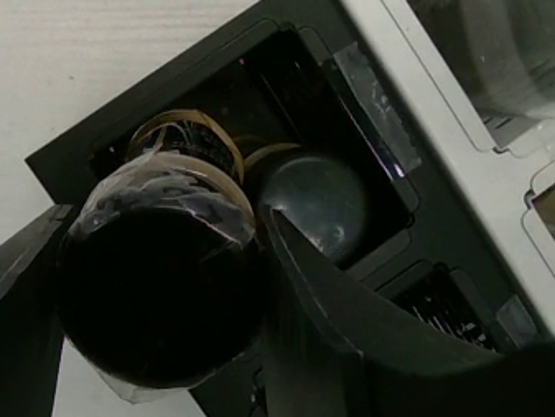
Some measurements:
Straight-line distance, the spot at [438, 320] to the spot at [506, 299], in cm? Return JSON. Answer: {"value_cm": 2.3}
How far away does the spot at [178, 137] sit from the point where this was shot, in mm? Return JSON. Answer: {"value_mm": 184}
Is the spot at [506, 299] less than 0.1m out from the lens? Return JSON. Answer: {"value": false}
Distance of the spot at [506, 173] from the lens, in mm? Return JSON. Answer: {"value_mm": 218}
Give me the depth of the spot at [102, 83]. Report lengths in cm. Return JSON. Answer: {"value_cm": 30.9}
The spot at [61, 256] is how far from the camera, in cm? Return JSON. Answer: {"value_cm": 12.4}
